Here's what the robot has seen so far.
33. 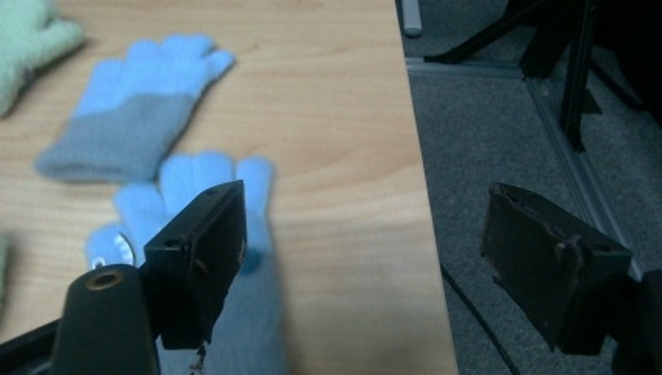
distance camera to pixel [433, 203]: 88 cm.
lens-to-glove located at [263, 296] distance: 14 cm.
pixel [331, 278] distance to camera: 15 cm.
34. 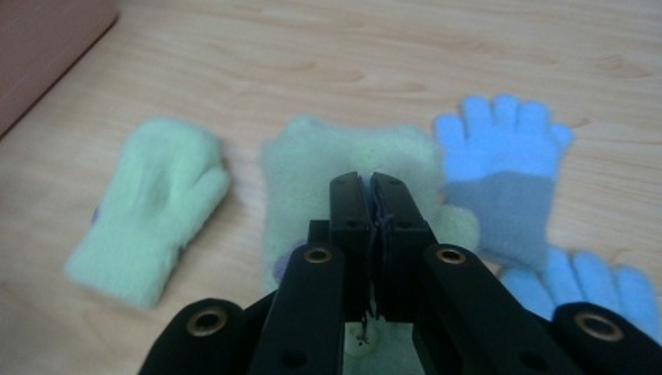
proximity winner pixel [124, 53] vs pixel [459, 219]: Pixel [459, 219].
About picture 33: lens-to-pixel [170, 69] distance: 22 cm.
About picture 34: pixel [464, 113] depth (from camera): 24 cm.
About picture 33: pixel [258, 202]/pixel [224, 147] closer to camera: Pixel [258, 202].
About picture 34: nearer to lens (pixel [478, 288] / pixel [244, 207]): Pixel [478, 288].
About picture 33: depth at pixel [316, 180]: 18 cm.
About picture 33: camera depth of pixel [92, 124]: 19 cm.
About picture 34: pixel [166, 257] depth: 19 cm.
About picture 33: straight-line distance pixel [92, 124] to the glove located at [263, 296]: 14 cm.
